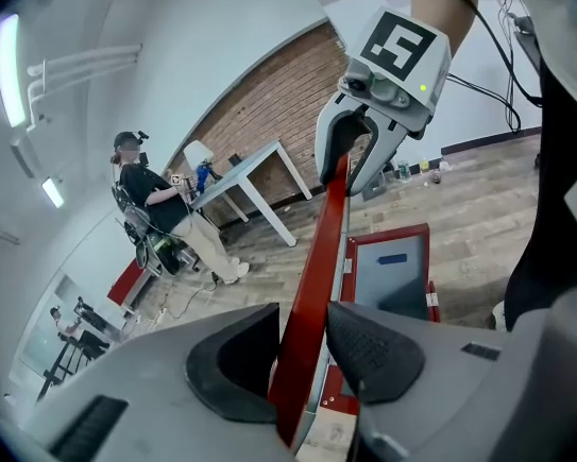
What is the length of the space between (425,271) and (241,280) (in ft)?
4.580

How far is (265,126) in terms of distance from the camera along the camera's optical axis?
143.3 centimetres

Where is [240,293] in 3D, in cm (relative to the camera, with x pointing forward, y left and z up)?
(131.3, 41.1, -53.6)

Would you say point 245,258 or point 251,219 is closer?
point 245,258

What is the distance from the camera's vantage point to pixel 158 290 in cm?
267.4

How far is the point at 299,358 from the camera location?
77 mm

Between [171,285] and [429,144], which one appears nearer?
[429,144]

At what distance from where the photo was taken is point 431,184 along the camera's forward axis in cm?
91.0

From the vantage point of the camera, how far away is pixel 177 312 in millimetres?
1660

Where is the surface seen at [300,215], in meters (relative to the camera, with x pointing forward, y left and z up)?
(1.707, -0.125, 0.171)

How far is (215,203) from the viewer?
247.4cm

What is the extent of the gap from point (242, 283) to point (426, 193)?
1.654 meters

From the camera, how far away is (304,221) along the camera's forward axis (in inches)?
62.06

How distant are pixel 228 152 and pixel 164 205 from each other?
1.080 metres

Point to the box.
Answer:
(394, 300)

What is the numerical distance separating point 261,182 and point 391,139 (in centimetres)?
192.2

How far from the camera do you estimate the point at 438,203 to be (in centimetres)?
78.5

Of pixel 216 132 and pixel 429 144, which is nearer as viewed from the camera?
pixel 429 144
